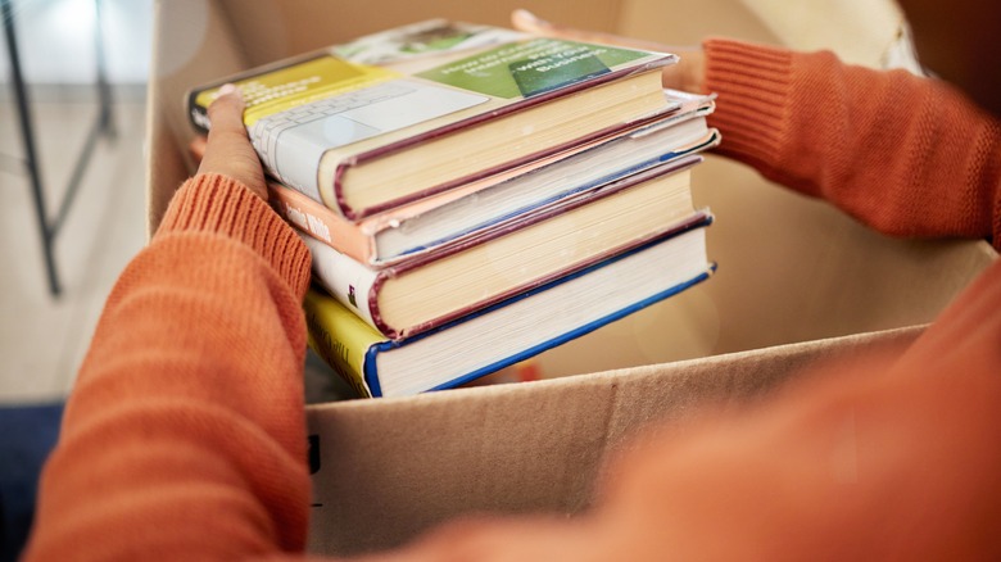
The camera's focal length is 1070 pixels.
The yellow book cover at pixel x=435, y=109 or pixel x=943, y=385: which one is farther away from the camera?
The yellow book cover at pixel x=435, y=109.
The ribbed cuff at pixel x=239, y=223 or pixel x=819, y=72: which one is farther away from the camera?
Pixel x=819, y=72.
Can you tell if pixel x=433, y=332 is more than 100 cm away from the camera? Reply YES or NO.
NO.
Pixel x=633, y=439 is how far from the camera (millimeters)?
Approx. 492 mm.
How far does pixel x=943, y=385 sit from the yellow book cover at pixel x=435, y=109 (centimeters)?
Approx. 26.8 cm.
